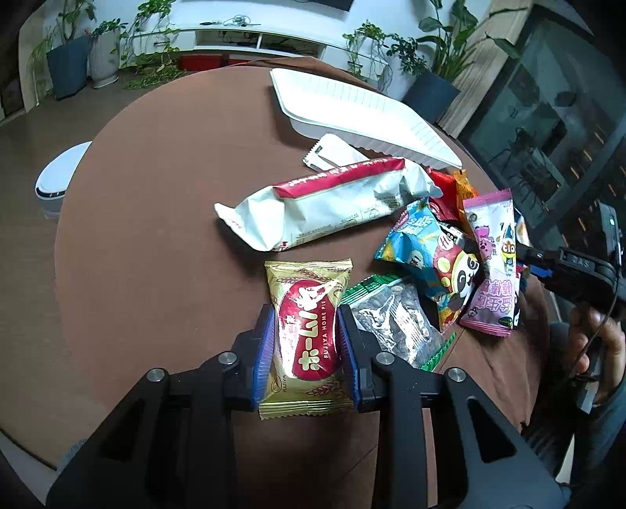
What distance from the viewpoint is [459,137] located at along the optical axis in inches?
87.24

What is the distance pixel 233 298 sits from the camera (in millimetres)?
147

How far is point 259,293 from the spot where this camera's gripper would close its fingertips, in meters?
0.038

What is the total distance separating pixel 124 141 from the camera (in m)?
0.190

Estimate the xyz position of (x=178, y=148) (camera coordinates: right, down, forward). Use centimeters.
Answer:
(-12.9, -10.4, 20.6)

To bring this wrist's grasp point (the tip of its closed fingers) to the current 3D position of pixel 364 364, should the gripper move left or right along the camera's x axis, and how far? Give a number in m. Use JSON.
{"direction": "right", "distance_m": 0.020}

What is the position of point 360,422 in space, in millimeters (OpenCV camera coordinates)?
(34, 106, 119)

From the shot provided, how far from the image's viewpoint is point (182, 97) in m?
0.267

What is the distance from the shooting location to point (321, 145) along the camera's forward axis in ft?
0.782

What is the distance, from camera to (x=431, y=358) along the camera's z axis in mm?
137

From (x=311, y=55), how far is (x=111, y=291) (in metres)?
2.137

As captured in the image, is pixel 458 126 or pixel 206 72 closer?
pixel 206 72

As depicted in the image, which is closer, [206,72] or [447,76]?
[206,72]

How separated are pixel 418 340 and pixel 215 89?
1.377 ft

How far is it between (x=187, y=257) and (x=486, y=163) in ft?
10.096

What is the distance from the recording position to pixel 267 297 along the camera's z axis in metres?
0.154

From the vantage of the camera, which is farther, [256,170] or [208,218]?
[256,170]

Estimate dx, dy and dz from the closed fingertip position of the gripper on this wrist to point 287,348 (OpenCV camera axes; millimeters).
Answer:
(-8, 9, -28)

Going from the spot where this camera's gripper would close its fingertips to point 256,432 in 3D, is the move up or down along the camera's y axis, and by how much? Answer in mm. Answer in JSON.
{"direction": "down", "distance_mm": 64}

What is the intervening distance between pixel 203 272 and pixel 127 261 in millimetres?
58

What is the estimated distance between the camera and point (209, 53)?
131.3 centimetres

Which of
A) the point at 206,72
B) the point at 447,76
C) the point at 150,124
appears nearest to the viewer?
the point at 150,124

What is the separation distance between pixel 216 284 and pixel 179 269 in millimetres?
28

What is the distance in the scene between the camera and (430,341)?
14.5 cm

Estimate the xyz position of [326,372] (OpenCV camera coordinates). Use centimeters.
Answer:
(1.0, 5.4, 9.9)

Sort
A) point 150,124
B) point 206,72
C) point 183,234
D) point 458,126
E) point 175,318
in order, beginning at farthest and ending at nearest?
1. point 458,126
2. point 206,72
3. point 150,124
4. point 183,234
5. point 175,318

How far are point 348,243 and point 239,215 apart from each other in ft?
0.286
